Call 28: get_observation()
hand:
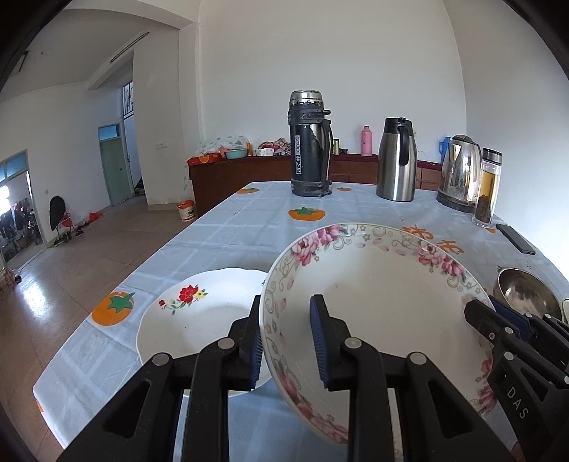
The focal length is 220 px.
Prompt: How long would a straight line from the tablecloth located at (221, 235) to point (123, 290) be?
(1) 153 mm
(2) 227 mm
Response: 2

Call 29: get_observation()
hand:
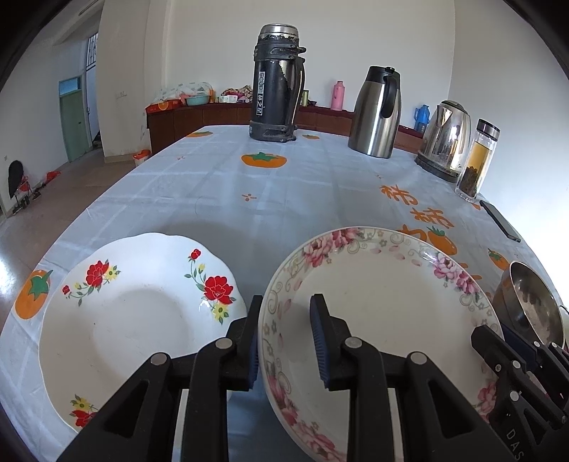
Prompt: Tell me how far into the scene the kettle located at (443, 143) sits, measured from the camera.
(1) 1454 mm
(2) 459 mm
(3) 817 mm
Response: 2

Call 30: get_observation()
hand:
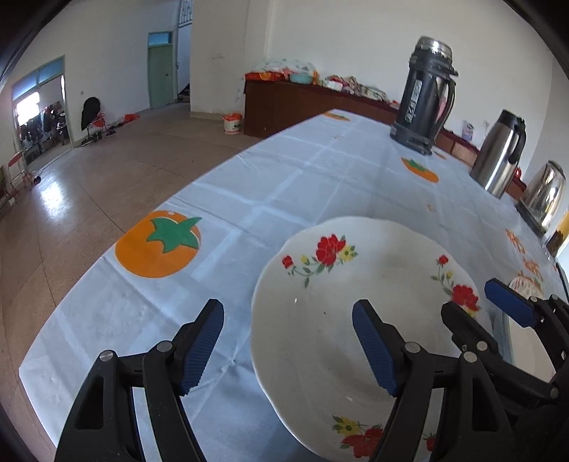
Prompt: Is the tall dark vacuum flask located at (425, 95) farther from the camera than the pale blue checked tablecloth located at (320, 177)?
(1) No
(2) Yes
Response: 2

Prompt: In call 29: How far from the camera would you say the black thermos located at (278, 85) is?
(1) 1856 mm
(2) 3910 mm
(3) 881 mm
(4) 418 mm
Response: 4

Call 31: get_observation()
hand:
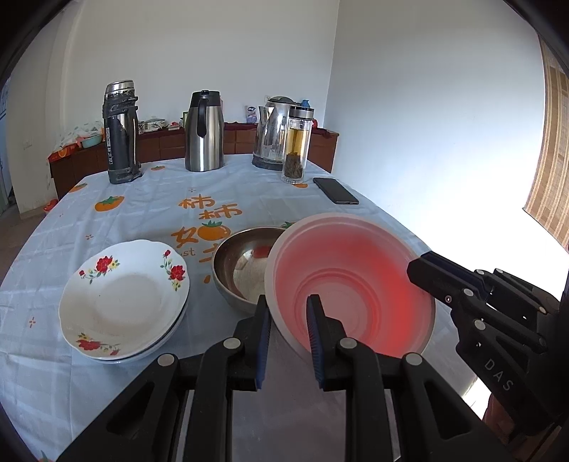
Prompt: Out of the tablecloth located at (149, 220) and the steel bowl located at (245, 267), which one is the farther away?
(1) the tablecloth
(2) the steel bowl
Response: 1

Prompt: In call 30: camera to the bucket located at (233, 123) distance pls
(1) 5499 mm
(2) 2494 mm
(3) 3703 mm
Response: 2

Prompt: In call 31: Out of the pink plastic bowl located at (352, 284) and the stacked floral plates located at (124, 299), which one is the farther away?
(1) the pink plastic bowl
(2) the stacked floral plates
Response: 2

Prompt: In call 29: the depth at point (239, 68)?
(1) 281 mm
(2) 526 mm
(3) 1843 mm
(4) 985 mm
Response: 3

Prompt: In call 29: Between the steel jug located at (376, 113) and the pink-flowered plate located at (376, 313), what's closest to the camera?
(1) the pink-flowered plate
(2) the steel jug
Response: 1

